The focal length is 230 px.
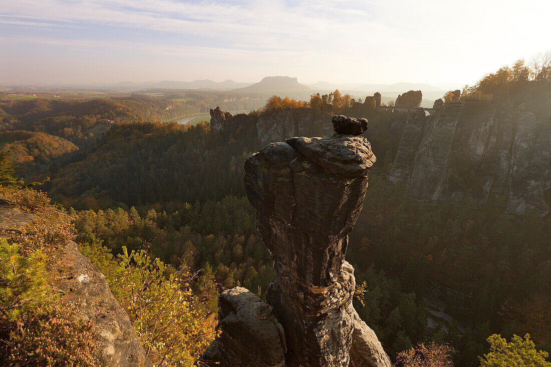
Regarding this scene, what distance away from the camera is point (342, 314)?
44.4 feet

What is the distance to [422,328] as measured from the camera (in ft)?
97.0

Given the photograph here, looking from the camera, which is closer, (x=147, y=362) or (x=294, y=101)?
(x=147, y=362)

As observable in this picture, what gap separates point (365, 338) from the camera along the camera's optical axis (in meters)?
15.2

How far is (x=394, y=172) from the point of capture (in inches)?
2055

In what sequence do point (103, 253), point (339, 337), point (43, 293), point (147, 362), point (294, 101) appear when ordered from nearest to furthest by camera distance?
point (43, 293), point (147, 362), point (339, 337), point (103, 253), point (294, 101)

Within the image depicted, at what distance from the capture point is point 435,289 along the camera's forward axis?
43.0m

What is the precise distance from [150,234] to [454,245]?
182 feet

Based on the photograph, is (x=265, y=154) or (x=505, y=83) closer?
(x=265, y=154)

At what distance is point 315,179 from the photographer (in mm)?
10719

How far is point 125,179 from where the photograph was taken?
66.8m

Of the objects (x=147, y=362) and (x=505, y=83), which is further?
(x=505, y=83)

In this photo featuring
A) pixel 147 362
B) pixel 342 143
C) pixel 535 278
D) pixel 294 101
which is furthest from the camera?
pixel 294 101

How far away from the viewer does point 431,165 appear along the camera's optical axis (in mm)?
46156

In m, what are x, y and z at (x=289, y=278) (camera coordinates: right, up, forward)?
(0.81, -5.59, 13.41)

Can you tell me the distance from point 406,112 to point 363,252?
3686 centimetres

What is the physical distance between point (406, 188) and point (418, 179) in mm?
3160

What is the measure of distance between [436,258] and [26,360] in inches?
2094

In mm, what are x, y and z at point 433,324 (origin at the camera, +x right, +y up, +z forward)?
(26245, -23450, 38000)

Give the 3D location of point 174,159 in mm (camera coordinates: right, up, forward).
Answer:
(-34548, 8189, 77688)

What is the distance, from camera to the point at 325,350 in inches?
509

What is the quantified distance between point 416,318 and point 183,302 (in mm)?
32618

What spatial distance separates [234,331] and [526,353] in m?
19.1
